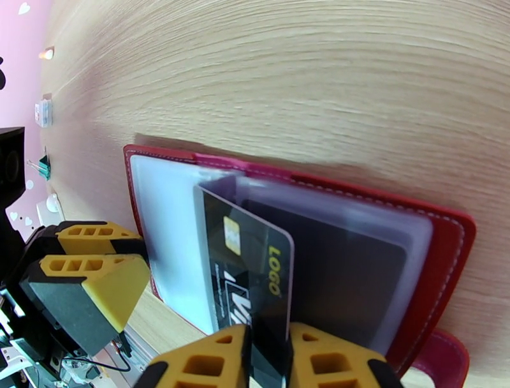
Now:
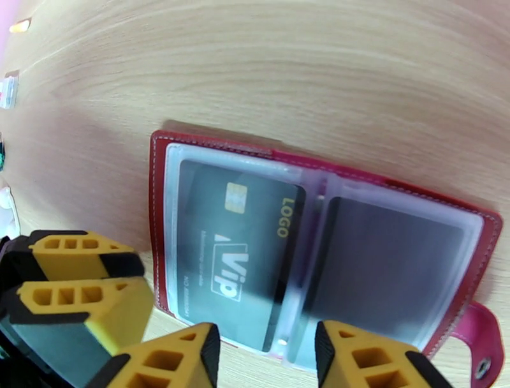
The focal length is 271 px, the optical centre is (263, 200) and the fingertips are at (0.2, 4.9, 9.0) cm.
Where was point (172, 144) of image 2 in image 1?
[133, 156]
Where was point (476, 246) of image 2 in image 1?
[426, 260]
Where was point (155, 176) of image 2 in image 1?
[131, 182]
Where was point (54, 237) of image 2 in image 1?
[77, 226]
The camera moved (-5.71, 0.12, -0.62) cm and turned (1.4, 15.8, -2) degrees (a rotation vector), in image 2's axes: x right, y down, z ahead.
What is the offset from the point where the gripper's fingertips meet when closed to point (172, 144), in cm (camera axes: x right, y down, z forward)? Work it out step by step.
Same point in image 1: (133, 156)
Lens distortion: too large to triangulate
Depth by eye ~ 10.7 cm
Right of the camera ~ -3.8 cm
Down from the camera ~ -2.3 cm
From the fingertips = (right, down, depth) - fingertips = (-3.8, -2.3, 10.7) - (0.2, 4.9, 9.0) = (-4.0, -7.2, 1.7) cm
Would closing now pinch that exact spot? no
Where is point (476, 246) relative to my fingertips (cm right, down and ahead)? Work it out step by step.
Same point in image 1: (426, 260)
Lens distortion: too large to triangulate
Depth by eye ~ 7.5 cm
Right of the camera ~ 8.1 cm
Down from the camera ~ 1.8 cm
From the fingertips = (right, down, depth) - fingertips = (8.1, 1.8, 7.5) - (0.2, 4.9, 9.0) = (7.9, -3.1, -1.5) cm
Would closing now pinch that exact spot? no
